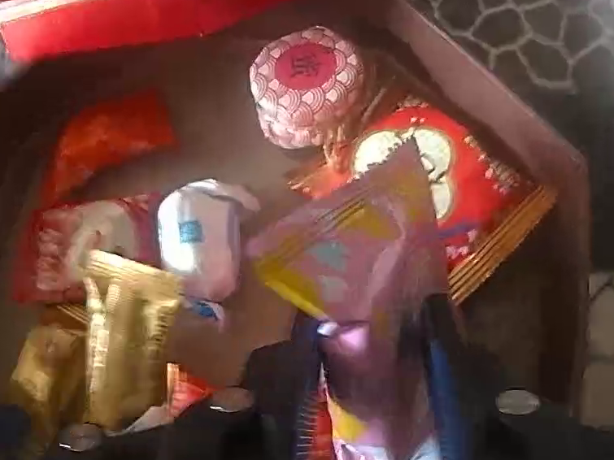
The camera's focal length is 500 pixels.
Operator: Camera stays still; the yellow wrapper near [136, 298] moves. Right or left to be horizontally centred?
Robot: Right
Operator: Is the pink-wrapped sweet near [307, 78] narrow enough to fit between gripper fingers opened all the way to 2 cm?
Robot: No
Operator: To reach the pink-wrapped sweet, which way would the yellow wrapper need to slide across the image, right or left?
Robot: Right
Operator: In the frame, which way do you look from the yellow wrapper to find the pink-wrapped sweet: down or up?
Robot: Up
